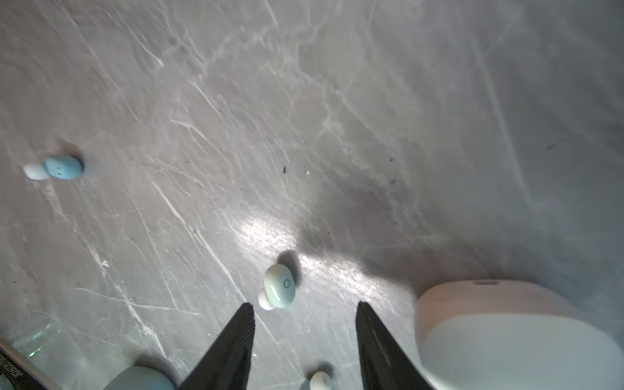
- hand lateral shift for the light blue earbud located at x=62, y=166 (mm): left by 161
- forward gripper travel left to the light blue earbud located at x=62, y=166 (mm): 77
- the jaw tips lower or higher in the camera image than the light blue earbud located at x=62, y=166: lower
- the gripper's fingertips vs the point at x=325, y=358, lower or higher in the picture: higher
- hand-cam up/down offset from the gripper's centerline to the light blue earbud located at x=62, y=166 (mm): up by 33
